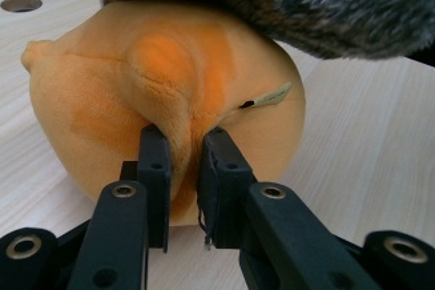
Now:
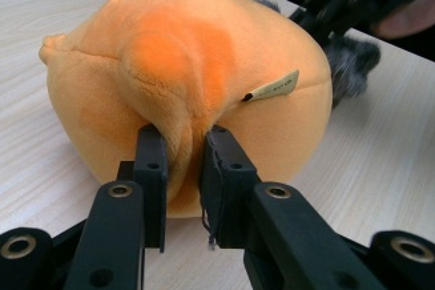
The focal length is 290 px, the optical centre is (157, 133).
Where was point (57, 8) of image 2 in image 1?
[31, 31]
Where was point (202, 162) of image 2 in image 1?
on the gripper
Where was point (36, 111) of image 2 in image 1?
[13, 137]
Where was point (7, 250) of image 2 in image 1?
on the gripper
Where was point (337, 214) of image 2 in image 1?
hidden
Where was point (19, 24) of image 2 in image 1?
out of view
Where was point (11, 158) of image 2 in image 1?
out of view
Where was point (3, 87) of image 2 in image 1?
out of view
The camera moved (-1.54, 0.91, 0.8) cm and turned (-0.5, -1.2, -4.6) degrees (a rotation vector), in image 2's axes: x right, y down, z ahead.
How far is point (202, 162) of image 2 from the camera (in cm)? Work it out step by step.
Match in image 1: it moves with the camera, so can't triangulate
Estimated depth ≈ 9.3 cm
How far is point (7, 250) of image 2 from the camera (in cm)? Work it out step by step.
Match in image 1: it moves with the camera, so can't triangulate
Estimated depth ≈ 5.5 cm
